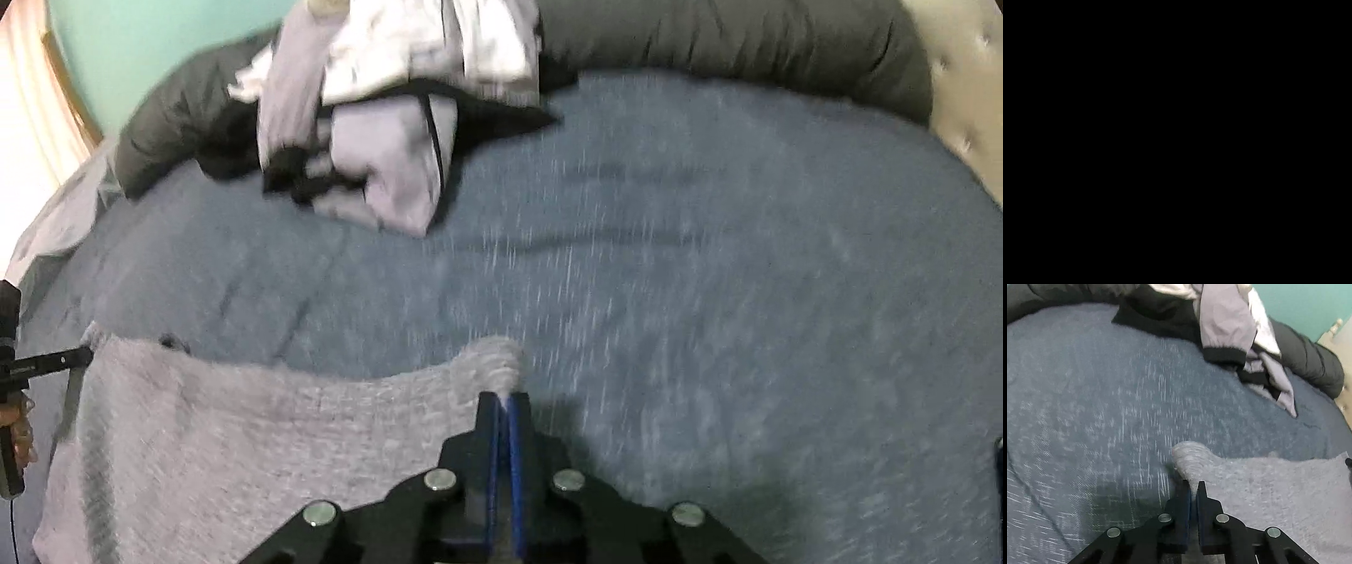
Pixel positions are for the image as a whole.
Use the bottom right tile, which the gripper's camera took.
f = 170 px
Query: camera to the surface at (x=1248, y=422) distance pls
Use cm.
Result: Approximately 25.8 cm.
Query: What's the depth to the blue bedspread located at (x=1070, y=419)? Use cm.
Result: 15.2 cm or so.
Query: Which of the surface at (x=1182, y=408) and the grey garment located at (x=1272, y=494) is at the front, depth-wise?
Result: Looks like the grey garment located at (x=1272, y=494).
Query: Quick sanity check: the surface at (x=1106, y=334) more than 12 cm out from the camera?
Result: Yes.
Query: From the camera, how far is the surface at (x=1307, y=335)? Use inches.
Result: Approximately 31.3 in.
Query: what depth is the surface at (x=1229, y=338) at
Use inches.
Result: Its depth is about 12.5 in.
